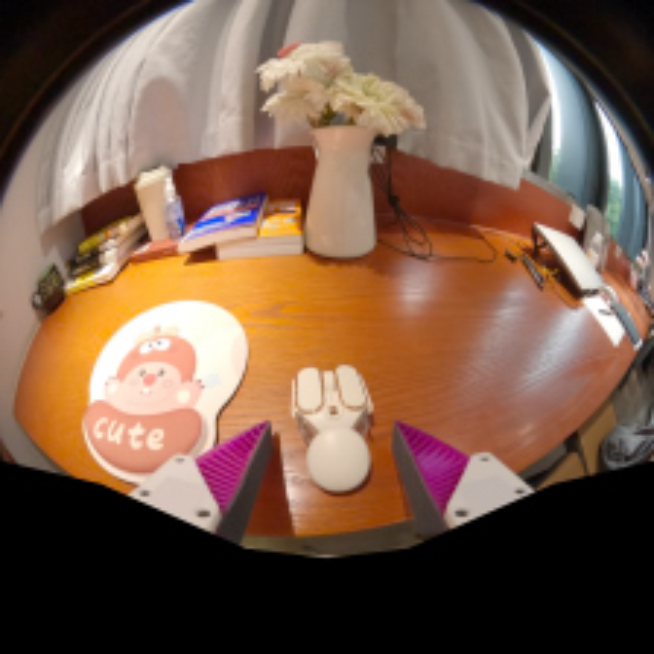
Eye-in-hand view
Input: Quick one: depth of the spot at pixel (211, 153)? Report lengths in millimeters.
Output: It's roughly 414mm from the lens.
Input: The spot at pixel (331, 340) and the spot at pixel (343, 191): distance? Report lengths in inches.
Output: Somewhere around 9.0in.
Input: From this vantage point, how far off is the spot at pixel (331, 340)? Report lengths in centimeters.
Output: About 28.1cm.
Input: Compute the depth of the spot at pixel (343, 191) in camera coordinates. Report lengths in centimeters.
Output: Estimated at 34.6cm.
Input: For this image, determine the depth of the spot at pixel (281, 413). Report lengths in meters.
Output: Looks like 0.213m.
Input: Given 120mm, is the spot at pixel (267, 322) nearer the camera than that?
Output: No
